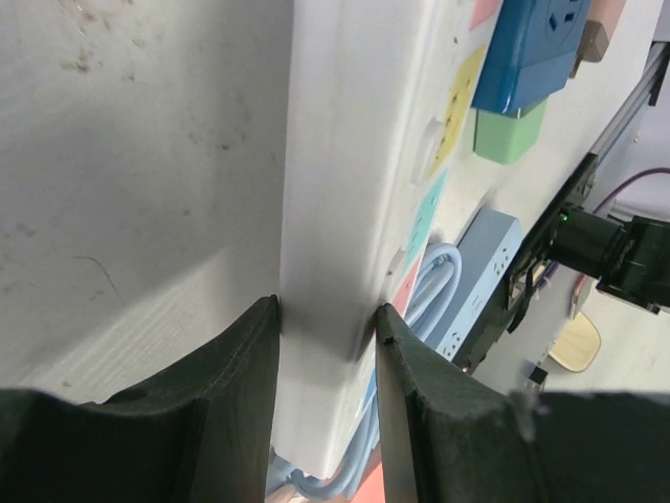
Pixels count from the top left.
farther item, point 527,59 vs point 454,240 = point 454,240
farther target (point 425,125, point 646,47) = point 646,47
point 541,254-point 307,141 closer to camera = point 307,141
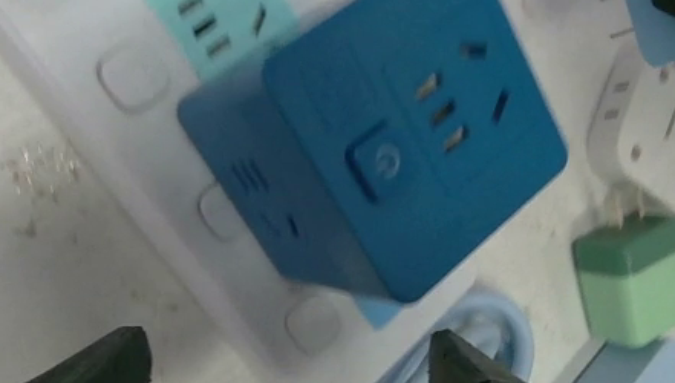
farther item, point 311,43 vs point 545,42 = point 545,42
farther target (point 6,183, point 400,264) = point 6,183
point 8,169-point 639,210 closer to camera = point 8,169
